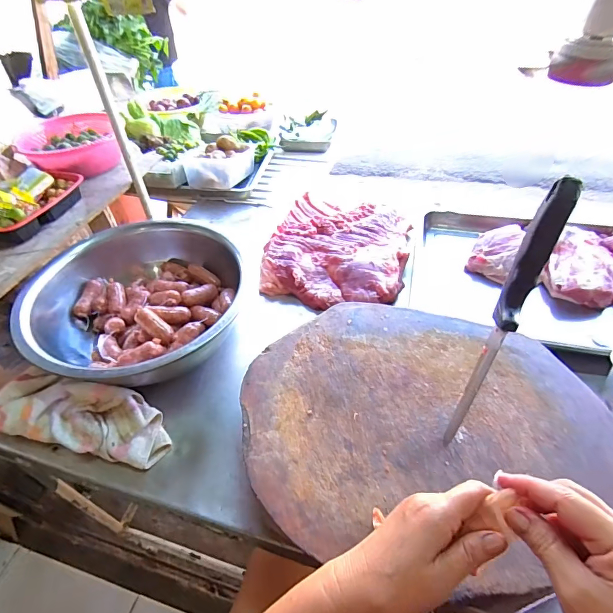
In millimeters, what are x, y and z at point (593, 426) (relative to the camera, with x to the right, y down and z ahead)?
(362, 152, 479)

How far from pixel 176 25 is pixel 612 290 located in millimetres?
2490

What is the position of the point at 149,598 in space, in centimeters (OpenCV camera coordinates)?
(-39.2, 73.0, 94.9)

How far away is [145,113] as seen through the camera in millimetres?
1256

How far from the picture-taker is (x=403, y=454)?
17.95 inches

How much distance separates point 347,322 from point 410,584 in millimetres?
383

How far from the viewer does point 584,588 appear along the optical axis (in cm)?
22.7

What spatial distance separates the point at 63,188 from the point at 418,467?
0.819 meters

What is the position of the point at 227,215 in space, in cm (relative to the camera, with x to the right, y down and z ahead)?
(-21.3, -24.6, 102.4)

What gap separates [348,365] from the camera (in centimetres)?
55.2

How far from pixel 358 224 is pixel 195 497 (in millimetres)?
618

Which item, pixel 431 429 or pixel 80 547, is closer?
pixel 431 429

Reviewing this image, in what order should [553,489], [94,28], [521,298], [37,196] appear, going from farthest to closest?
[94,28] > [37,196] > [521,298] > [553,489]

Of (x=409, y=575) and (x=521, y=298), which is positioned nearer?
(x=409, y=575)

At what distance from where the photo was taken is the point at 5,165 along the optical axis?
2.549 feet

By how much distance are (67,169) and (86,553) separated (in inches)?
39.85

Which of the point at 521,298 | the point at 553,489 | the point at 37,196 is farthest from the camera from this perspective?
the point at 37,196

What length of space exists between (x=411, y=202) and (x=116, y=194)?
188.4 centimetres

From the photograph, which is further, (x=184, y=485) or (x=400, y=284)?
(x=400, y=284)

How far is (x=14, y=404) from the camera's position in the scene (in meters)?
0.567

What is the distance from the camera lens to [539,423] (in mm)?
480

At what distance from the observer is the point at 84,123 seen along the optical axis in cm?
93.9

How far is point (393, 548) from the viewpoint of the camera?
0.272 m
